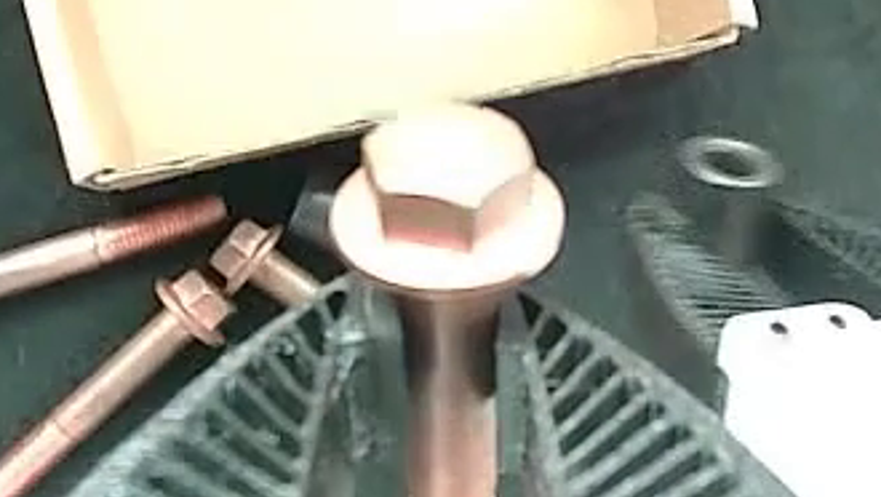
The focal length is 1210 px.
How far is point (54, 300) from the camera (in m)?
0.274
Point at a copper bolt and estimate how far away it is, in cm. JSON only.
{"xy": [252, 257], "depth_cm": 27.3}
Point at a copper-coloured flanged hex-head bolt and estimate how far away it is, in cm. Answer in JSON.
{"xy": [190, 308], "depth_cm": 26.1}
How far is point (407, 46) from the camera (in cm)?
28.3
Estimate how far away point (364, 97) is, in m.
0.280
